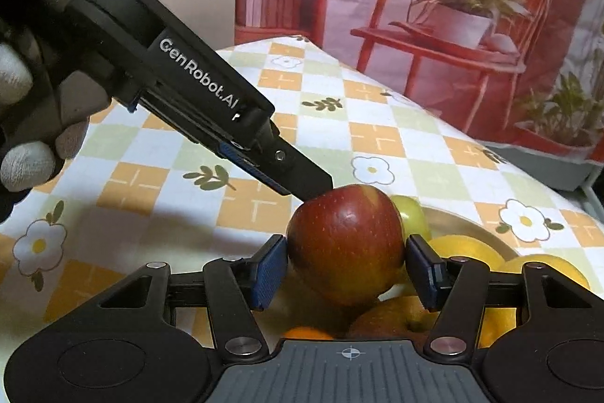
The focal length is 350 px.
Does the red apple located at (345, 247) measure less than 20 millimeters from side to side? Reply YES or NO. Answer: NO
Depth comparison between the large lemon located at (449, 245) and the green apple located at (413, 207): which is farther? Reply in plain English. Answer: It would be the green apple.
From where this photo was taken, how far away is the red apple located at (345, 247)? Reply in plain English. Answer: 122 millimeters, roughly.
